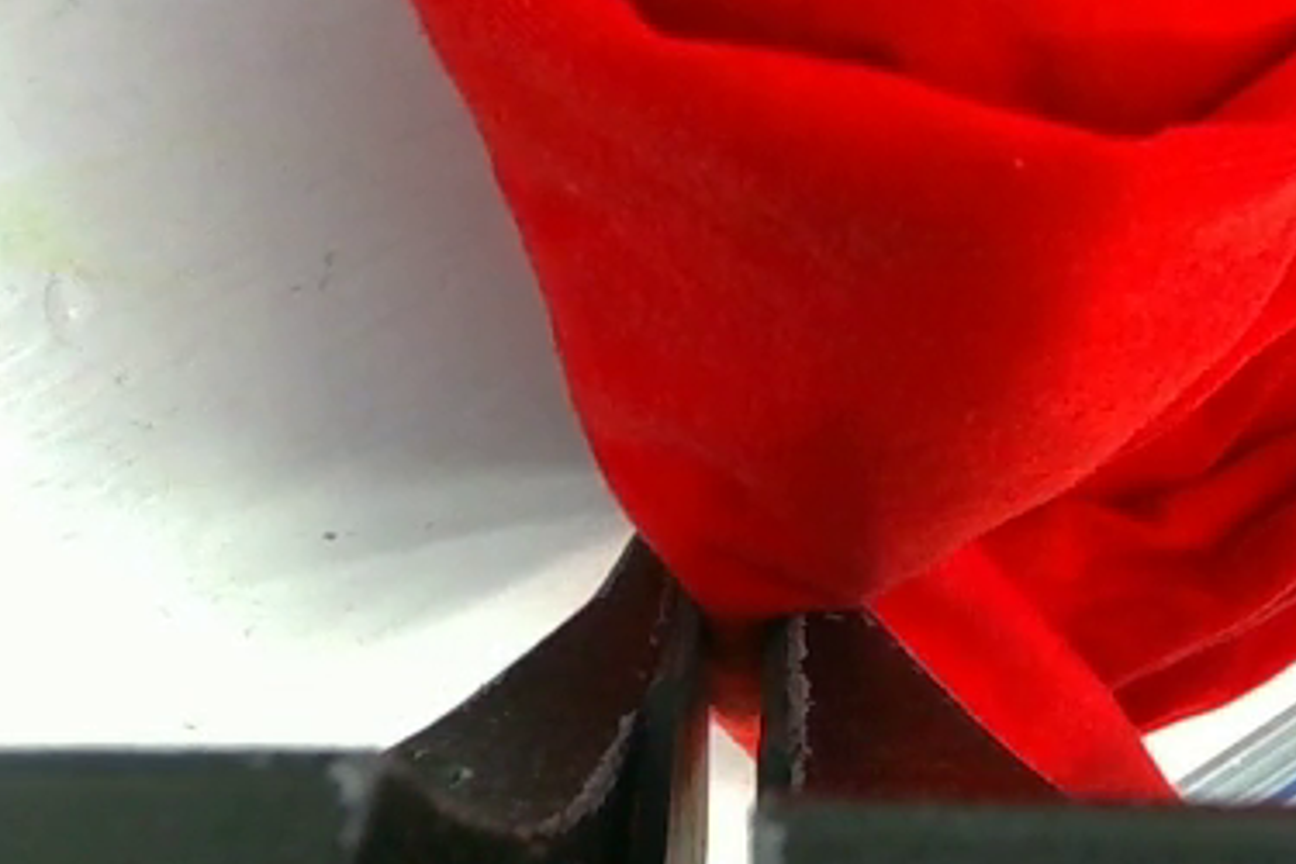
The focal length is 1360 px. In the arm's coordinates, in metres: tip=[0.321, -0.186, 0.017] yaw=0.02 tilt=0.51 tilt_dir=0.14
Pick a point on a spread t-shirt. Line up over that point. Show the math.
Spread t-shirt: pixel (1093, 150)
Where the gripper would land: (725, 475)
Gap right in the picture ≈ 0.015 m
Gap up in the picture ≈ 0.064 m
Picture right, in the arm's axes = (cos(yaw), sin(yaw)) = (cos(0.02), sin(0.02)) = (1.000, 0.020)
Picture up, in the arm's axes = (-sin(yaw), cos(yaw)) = (-0.020, 1.000)
Move = gap right * picture right + gap up * picture up = 0.015 * (1.000, 0.020) + 0.064 * (-0.020, 1.000) = (0.014, 0.064) m
New position = tip + move = (0.321, -0.186) + (0.014, 0.064) = (0.335, -0.122) m
Distance to move = sqrt(0.014^2 + 0.064^2) = 0.066 m
Lined up to begin with (within 0.02 m)? 0.066 >= 0.02, so no
